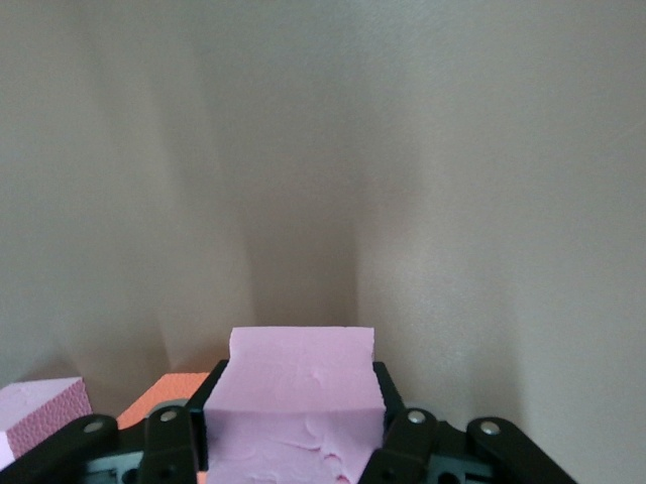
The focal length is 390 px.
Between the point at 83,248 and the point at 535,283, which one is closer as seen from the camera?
the point at 535,283

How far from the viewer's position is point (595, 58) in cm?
19.7

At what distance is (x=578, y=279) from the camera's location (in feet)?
0.716

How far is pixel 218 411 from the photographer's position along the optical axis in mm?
119

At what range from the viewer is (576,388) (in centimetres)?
23.0

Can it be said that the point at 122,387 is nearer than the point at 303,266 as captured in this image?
No

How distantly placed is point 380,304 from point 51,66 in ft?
0.817

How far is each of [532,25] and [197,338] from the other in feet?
0.876

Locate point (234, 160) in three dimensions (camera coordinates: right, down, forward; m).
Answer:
(-0.055, -0.051, 0.234)

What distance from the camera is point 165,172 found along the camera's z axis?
242 mm

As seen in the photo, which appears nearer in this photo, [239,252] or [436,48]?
[436,48]

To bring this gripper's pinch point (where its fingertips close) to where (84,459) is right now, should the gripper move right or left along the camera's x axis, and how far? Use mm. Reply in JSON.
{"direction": "left", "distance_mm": 50}

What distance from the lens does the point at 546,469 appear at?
3.58 inches

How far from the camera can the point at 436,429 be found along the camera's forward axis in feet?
0.364

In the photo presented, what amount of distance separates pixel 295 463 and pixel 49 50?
0.271 metres

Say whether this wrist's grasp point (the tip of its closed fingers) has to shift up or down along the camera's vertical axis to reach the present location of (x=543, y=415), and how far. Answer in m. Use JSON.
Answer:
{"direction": "down", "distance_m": 0.041}

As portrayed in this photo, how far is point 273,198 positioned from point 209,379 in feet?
0.403

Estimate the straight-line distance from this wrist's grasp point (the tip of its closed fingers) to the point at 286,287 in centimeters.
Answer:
9.0

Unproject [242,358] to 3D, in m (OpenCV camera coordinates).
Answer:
(-0.031, 0.042, 0.147)

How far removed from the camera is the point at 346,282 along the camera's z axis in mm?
239

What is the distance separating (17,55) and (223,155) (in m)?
0.144

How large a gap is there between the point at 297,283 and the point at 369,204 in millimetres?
66

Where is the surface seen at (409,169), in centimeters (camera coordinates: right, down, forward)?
(4.7, -4.3, 22.0)

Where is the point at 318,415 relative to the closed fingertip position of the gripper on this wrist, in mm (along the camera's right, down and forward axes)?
(8, -10, -44)

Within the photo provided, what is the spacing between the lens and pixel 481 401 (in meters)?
0.240
